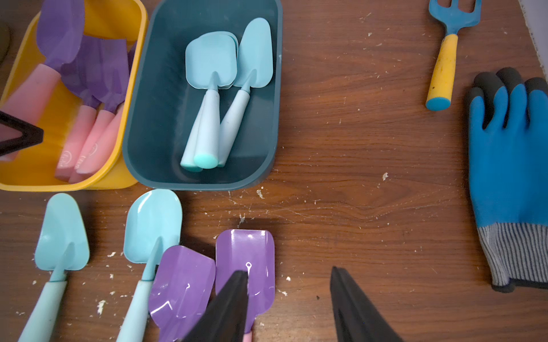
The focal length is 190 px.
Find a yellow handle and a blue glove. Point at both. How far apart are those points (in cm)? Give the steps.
Yellow handle: pixel (438, 100), depth ≈ 24.7 cm
Blue glove: pixel (507, 105), depth ≈ 23.8 cm
Gap in the image plane ≈ 7.9 cm
Depth gap = 24.7 - 23.8 = 0.9 cm
Total distance = √(gap in the image plane² + depth gap²) = √(7.9² + 0.9²) = 8.0 cm
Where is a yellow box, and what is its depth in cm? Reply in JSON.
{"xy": [117, 19], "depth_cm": 27.4}
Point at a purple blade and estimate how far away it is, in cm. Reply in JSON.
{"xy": [244, 248], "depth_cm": 22.3}
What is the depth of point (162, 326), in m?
0.215
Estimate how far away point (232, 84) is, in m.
0.280
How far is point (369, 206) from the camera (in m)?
0.243
